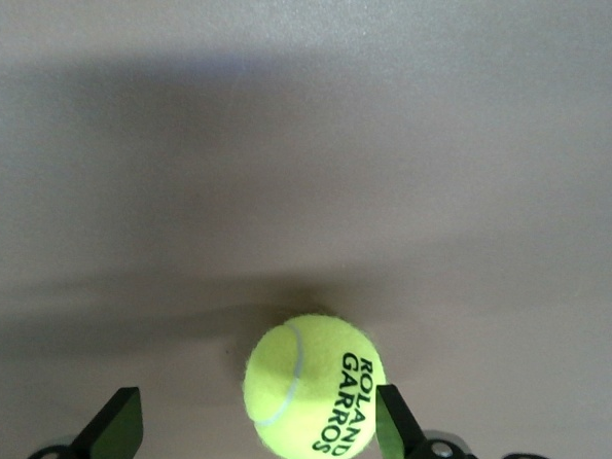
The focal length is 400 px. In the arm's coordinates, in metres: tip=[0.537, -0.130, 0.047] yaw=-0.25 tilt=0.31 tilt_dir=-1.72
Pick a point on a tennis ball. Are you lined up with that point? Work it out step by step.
Tennis ball: pixel (314, 376)
Where the gripper would land: (259, 372)
Gap right in the picture ≈ 0.024 m
Gap up in the picture ≈ 0.005 m
Picture right, in the arm's axes = (cos(yaw), sin(yaw)) = (cos(-0.25), sin(-0.25)) = (0.969, -0.247)
Picture up, in the arm's axes = (-sin(yaw), cos(yaw)) = (0.247, 0.969)
Move = gap right · picture right + gap up · picture up = 0.024 · (0.969, -0.247) + 0.005 · (0.247, 0.969) = (0.024, -0.001) m
New position = tip + move = (0.537, -0.130) + (0.024, -0.001) = (0.561, -0.131) m
Length of the move = √(0.024² + (-0.001)²) = 0.024 m
Lined up (within 0.02 m)? 0.024 ≥ 0.02, so no
